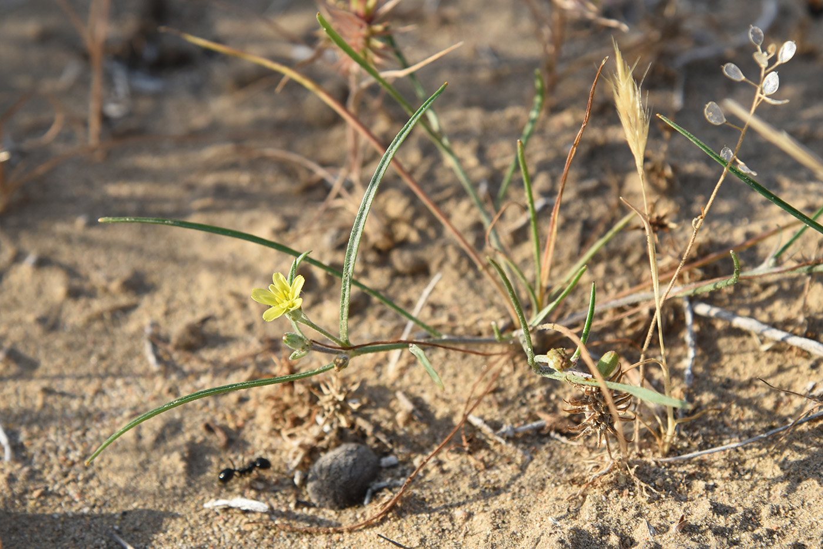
Operator: Check whether the distance from the camera to the dry grass spikelet exceeds 78mm.
Robot: Yep
Operator: Can you tell how far the spot at (x=357, y=427) is from the camera, in mm?
Robot: 142
Operator: Can you tell me which is farther away, the black ant or the spot at (x=502, y=97)?
Robot: spot at (x=502, y=97)
Operator: Roughly how far is the black ant at (x=244, y=470) from the gray pebble at (x=343, y=476) in the actual scene, in mm?
Robot: 19
